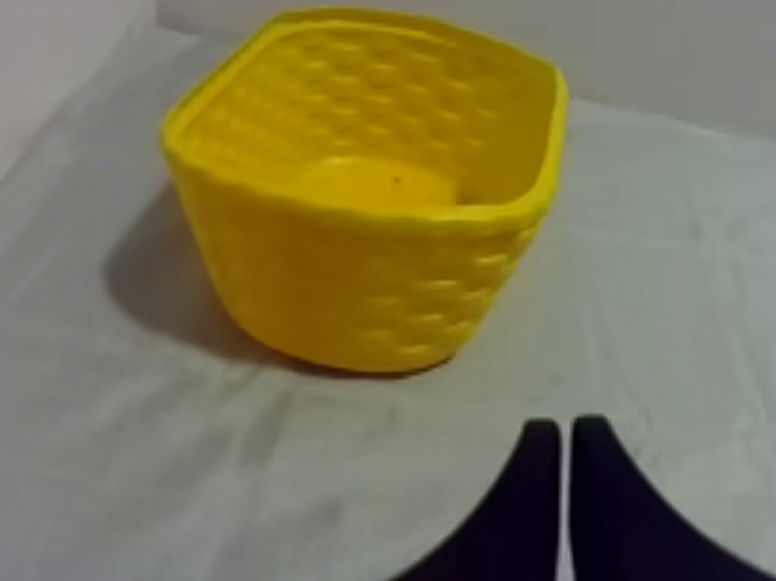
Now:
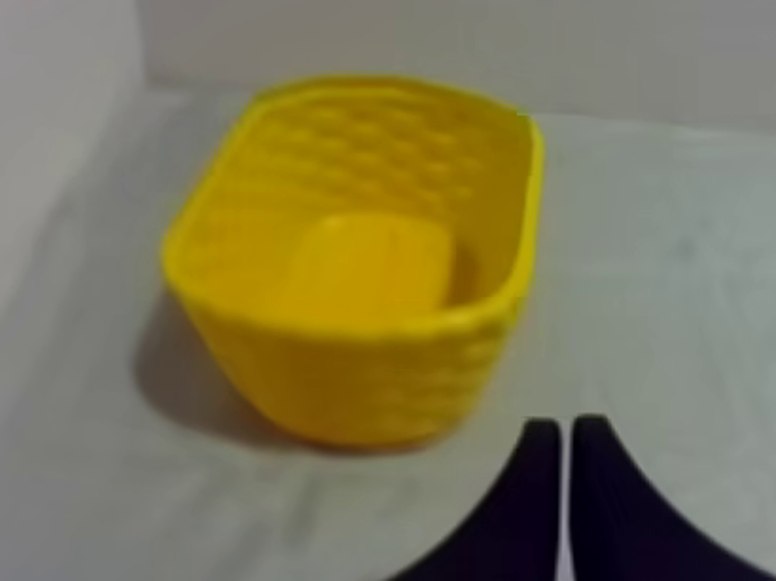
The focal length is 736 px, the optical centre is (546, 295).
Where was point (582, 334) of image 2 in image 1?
[584, 293]
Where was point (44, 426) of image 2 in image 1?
[3, 319]
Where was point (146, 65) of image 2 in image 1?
[161, 2]
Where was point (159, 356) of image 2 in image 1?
[137, 265]
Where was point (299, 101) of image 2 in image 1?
[320, 25]
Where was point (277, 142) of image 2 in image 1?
[291, 64]
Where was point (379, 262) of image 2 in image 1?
[379, 202]
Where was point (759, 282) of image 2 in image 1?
[765, 270]
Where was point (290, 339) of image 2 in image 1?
[289, 217]
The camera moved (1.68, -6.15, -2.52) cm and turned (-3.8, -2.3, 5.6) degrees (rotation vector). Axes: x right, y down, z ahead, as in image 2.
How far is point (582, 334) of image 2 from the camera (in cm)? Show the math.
Match in image 1: (584, 293)
Lens distortion: small
With the camera's turn undone = (584, 293) rotated by (3.8, 2.3, -5.6) degrees = (611, 239)
Shift in y = 239 - 334 = -95 px
Pixels from centre = 239 - 295 = -56 px
Depth = (focal length × move down - pixels from centre × move ahead) / shift = (736 × (-6.15) - (-56) × (-2.52)) / (-95) = (-4526.4 - 141.12) / (-95) = -4667.52 / (-95) = 49.1 cm
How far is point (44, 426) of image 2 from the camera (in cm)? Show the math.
Match in image 1: (3, 319)
Lens distortion: too large to triangulate
Estimated depth ≈ 37.5 cm
